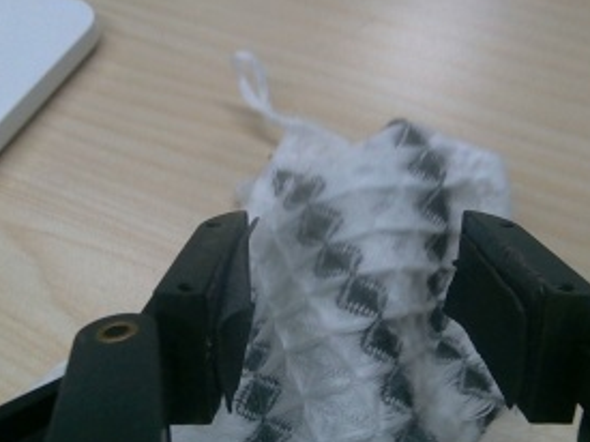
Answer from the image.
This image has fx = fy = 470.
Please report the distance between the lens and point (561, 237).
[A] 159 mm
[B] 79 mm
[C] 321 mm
[A] 159 mm
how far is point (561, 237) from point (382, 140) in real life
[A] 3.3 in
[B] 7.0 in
[A] 3.3 in
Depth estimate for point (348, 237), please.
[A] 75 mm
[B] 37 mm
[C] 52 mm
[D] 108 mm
[D] 108 mm
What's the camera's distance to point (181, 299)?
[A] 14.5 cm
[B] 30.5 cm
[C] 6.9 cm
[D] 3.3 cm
[C] 6.9 cm
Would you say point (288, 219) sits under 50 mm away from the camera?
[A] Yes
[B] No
[B] No
